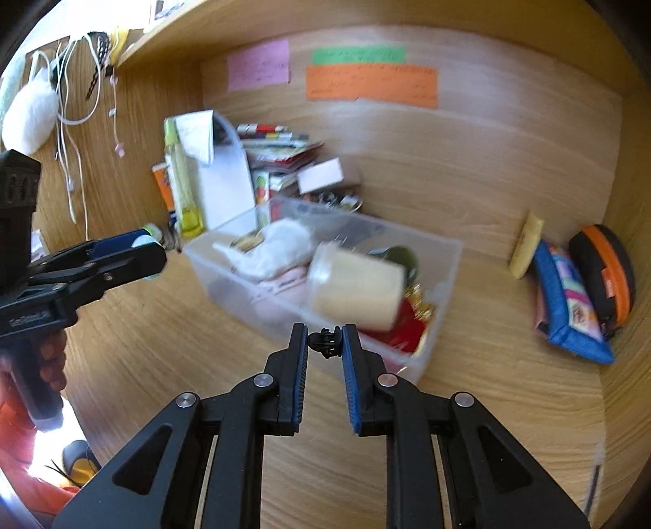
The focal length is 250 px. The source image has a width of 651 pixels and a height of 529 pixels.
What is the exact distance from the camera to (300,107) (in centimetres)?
36.2

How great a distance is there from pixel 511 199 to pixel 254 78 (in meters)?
0.483

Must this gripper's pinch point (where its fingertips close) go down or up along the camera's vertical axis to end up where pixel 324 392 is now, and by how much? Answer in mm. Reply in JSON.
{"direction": "down", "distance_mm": 67}

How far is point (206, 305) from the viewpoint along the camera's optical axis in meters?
0.282

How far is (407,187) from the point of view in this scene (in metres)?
0.363

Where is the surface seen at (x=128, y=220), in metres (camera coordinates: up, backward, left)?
(0.097, -0.370, 0.369)

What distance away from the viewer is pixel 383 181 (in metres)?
0.376

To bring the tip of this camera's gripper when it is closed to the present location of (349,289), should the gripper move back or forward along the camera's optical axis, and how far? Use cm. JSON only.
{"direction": "forward", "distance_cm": 4.2}

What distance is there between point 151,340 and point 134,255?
0.567 feet

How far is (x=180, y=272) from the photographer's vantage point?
13.16 inches

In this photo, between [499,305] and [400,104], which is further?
[400,104]

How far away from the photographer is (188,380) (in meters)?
0.200

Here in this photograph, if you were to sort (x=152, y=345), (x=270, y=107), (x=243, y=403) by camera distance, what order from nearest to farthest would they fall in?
(x=243, y=403), (x=152, y=345), (x=270, y=107)

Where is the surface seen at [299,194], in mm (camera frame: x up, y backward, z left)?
(118, -377, 35)

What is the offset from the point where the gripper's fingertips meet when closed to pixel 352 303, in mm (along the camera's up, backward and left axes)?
(14, -42, -20)

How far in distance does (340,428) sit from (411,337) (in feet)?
0.308

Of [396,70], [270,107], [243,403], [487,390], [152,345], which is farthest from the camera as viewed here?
[270,107]

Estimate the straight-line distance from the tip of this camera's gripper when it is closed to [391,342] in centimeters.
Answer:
8.2

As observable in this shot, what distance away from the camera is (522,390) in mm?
169

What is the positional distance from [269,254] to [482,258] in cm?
32.9

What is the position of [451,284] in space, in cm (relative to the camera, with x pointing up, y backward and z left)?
(-1.1, -18.5, -10.4)

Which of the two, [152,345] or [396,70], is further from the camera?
[396,70]

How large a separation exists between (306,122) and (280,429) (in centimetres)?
43.1

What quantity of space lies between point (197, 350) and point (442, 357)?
9.76 inches

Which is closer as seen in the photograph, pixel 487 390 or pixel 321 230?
pixel 487 390

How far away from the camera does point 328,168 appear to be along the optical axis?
13.15 inches

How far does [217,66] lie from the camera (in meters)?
0.358
